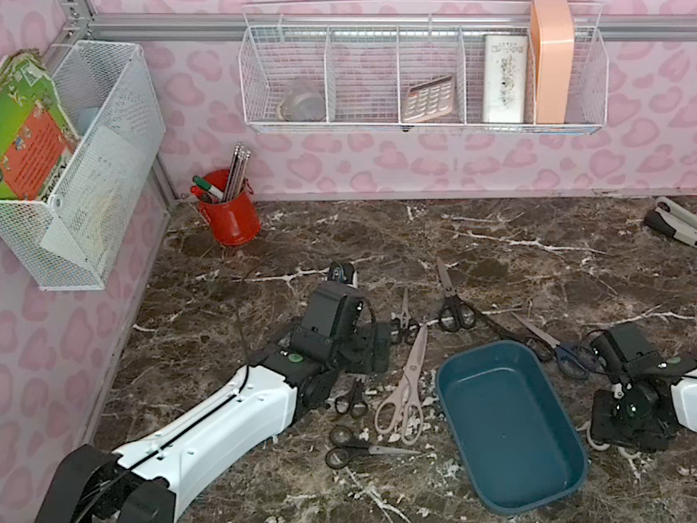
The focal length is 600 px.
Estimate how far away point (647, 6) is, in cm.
96.9
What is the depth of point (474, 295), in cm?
107.9
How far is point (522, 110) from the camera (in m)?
0.959
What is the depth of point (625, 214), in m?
1.209
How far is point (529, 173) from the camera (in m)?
1.237
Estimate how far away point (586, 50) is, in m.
0.980
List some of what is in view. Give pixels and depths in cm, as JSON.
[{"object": "black scissors lying sideways", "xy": [338, 456], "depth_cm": 89.1}, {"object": "large black handled scissors", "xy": [456, 314], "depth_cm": 104.7}, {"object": "clear tape roll", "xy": [299, 105], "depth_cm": 94.7}, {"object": "white black stapler", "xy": [686, 226], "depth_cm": 115.0}, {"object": "small dark scissors", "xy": [404, 327], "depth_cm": 103.6}, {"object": "green red booklet", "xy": [17, 142], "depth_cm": 73.5}]
